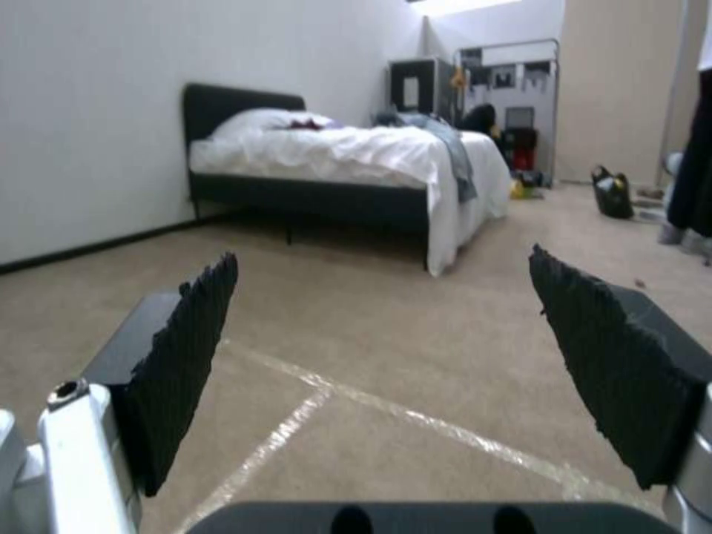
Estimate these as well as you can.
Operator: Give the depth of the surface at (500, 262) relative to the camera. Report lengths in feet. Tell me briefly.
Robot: Approximately 6.8 ft.
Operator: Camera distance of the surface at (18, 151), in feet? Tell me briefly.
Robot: Around 6.6 ft.
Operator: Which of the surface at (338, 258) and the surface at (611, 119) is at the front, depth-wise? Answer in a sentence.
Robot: That's the surface at (338, 258).
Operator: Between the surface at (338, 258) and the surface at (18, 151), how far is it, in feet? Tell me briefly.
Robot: Somewhere around 6.1 ft.
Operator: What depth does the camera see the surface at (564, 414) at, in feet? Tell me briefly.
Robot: Somewhere near 3.2 ft.
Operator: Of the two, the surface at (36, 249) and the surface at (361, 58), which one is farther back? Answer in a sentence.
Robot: The farther one is the surface at (361, 58).
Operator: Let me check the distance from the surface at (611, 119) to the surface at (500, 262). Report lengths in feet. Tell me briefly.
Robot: Close to 12.5 ft.
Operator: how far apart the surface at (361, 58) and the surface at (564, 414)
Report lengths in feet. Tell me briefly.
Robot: ~15.2 ft
